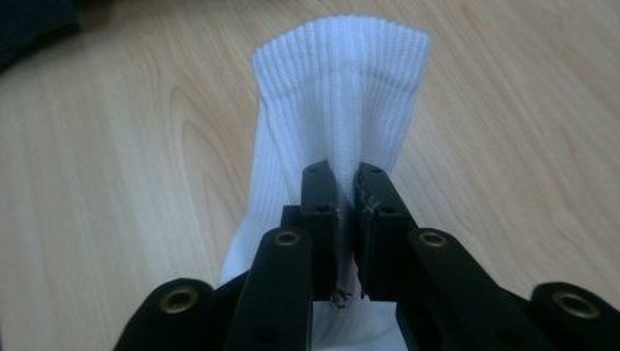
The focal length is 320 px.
Input: the camera and the spot at pixel (146, 263) less than 9 cm apart? True or false?
Output: false
Input: Give the depth of the spot at pixel (176, 152) relative to the camera. (Unit: cm) Reply in plain English.
Output: I'd say 20.0 cm.
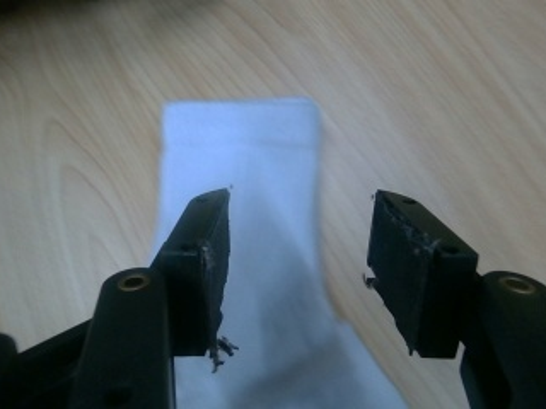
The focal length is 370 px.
Input: the camera and the spot at pixel (260, 179) less than 40 cm apart? True or false?
Output: true
Input: Give the depth of the spot at pixel (297, 128) relative to the camera. (Unit: cm) Reply in plain English.
Output: I'd say 17.8 cm.
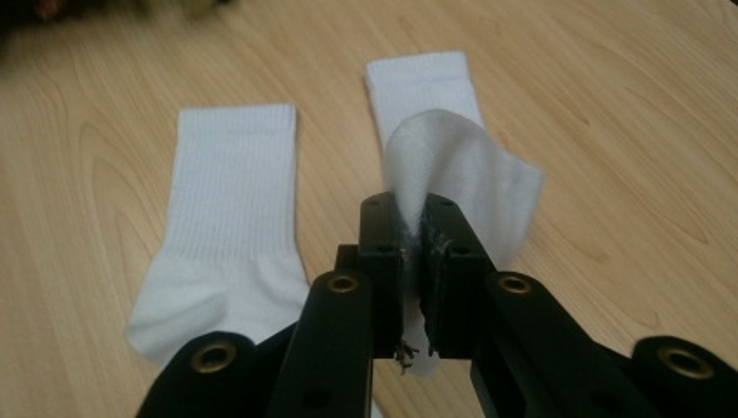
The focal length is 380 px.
Input: the camera and the spot at pixel (465, 274) less than 10 cm apart? True or false?
Output: true
Input: Give the depth of the spot at pixel (228, 295) relative to the camera. (Unit: cm) Reply in plain English.
Output: I'd say 19.5 cm.
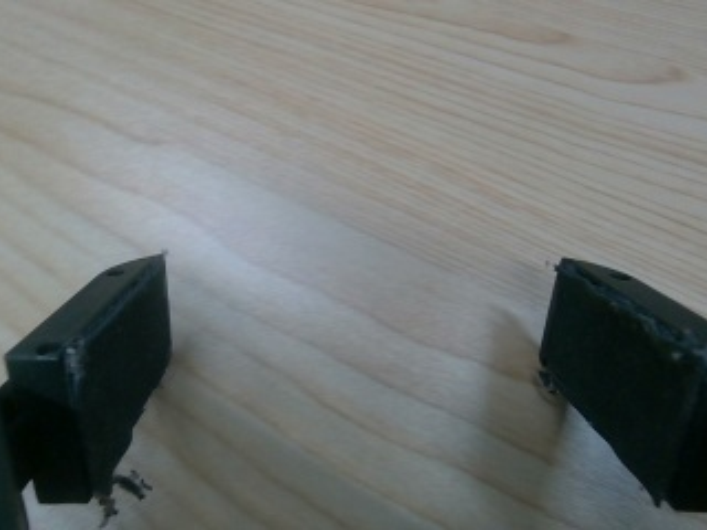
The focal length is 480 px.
Input: the camera and the spot at pixel (210, 274) less than 30 cm apart? True or false?
Output: true
Input: Give the depth of the spot at pixel (111, 157) relative to the camera. (Unit: cm) Reply in plain English.
Output: I'd say 12.3 cm.
